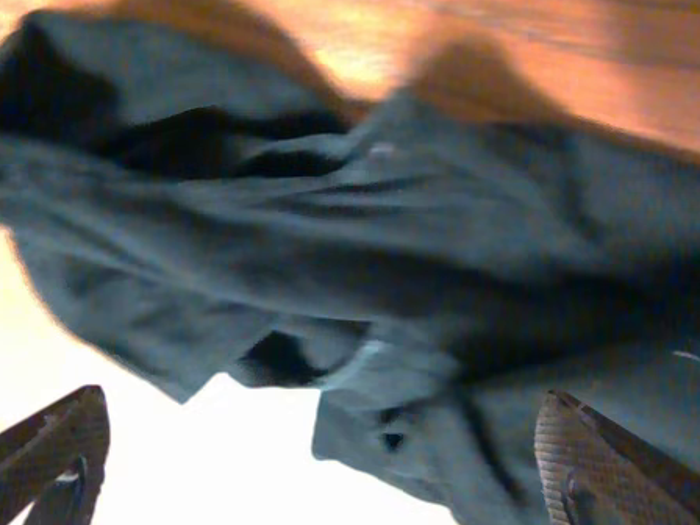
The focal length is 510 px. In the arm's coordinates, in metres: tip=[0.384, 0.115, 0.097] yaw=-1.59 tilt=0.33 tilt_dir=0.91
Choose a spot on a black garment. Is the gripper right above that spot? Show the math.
Black garment: at (416, 261)
Going straight down, the gripper lands at: (379, 309)
Offset right in the picture: about 0.010 m
Offset up in the picture: about 0.013 m
Picture right, in the arm's axes = (cos(yaw), sin(yaw)) = (cos(-1.59), sin(-1.59)) = (-0.019, -1.000)
Picture up, in the arm's axes = (-sin(yaw), cos(yaw)) = (1.000, -0.019)
Move = offset right * picture right + offset up * picture up = 0.010 * (-0.019, -1.000) + 0.013 * (1.000, -0.019) = (0.013, -0.010) m
Target = tip + move = (0.384, 0.115) + (0.013, -0.010) = (0.397, 0.105) m
Length of the move = sqrt(0.013^2 + (-0.010)^2) = 0.016 m
Lined up (within 0.02 m)? 0.016 < 0.02, so yes
